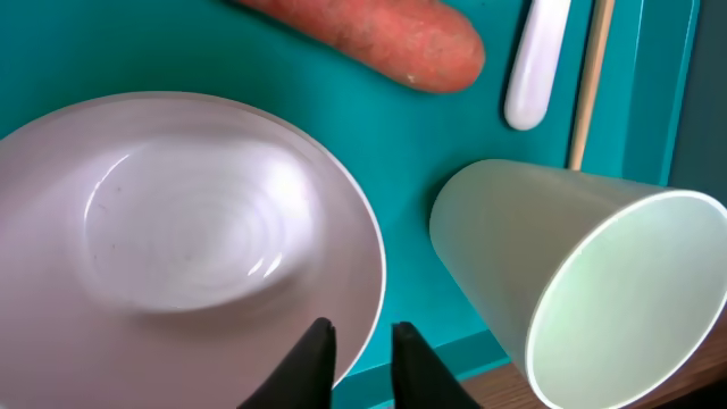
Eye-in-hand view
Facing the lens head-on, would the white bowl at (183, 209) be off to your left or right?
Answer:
right
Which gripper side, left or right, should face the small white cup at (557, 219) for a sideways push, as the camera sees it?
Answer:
right
